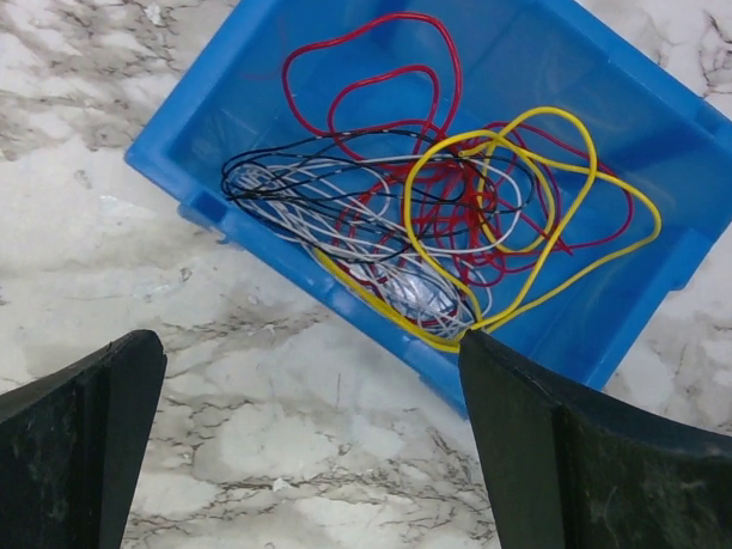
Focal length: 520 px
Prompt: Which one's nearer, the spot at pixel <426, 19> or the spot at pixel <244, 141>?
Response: The spot at pixel <426, 19>

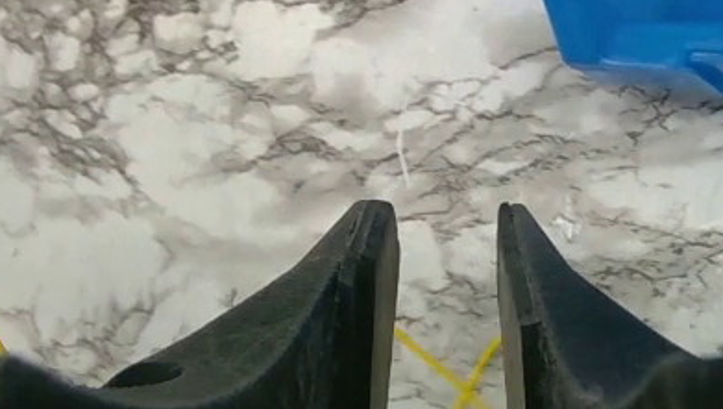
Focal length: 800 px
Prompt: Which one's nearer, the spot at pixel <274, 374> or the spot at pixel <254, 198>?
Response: The spot at pixel <274, 374>

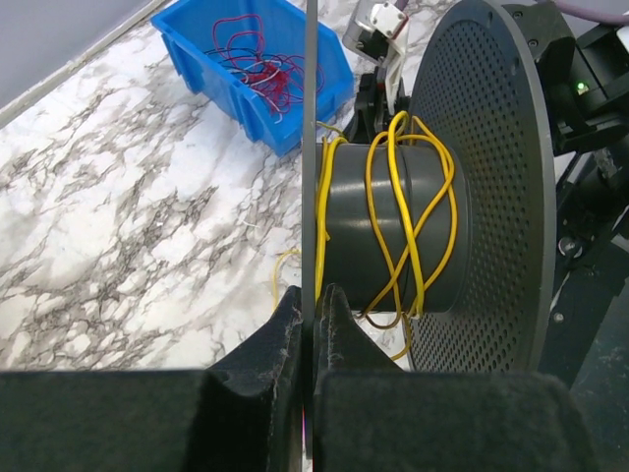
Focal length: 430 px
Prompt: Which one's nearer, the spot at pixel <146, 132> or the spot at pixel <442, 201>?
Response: The spot at pixel <442, 201>

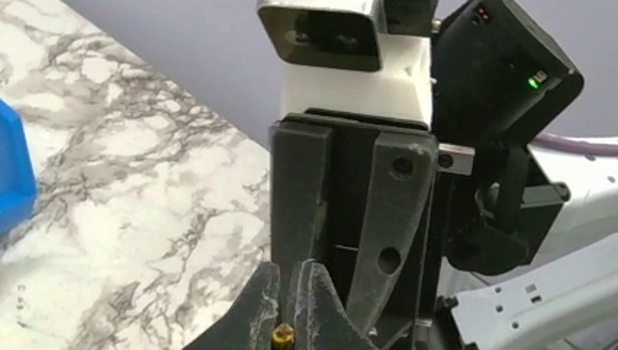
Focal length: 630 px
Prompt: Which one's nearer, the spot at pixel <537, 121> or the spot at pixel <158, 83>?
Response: The spot at pixel <537, 121>

